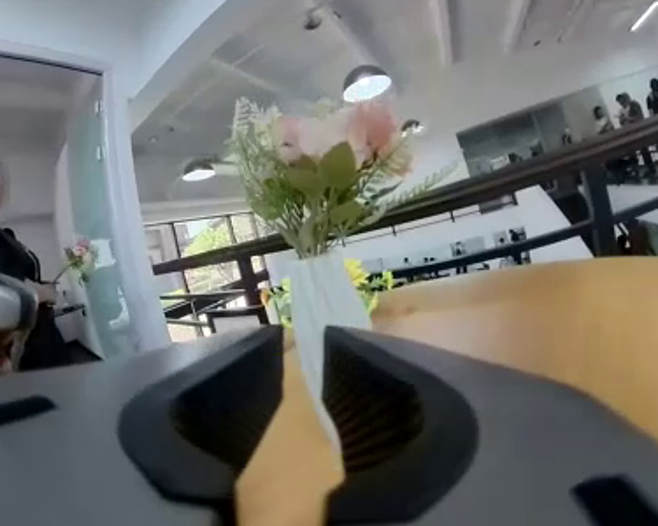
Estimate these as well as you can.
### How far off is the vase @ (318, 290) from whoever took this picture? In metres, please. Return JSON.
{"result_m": 0.197}

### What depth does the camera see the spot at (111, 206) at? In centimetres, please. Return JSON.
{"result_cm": 118.9}

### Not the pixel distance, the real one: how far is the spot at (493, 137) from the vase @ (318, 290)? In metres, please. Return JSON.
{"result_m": 6.214}

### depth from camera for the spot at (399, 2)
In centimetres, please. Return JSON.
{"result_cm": 237.2}

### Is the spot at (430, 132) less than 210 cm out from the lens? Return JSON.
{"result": false}

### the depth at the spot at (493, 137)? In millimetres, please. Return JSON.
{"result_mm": 4687}

